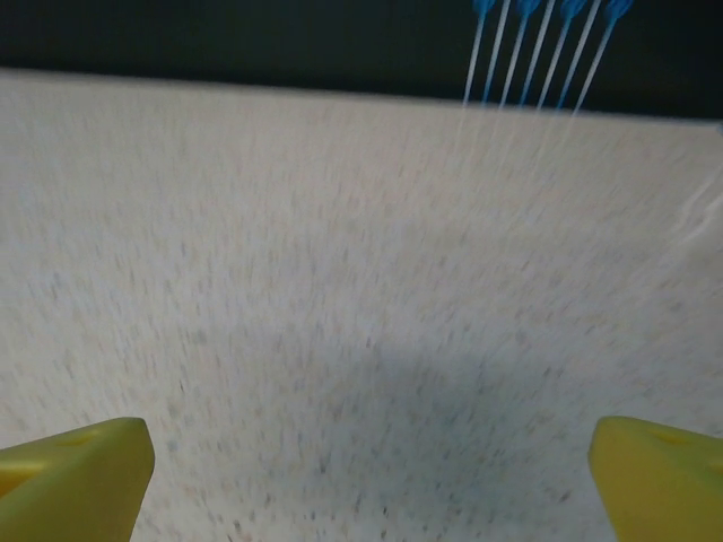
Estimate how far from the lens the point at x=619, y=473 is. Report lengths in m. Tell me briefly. The point at x=619, y=473 lies at roughly 0.084 metres from the camera.
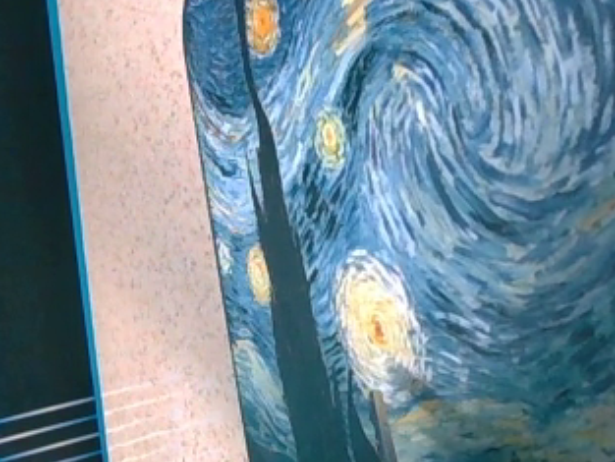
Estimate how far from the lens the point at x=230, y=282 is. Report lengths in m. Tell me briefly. The point at x=230, y=282 lies at roughly 0.160 metres from the camera.
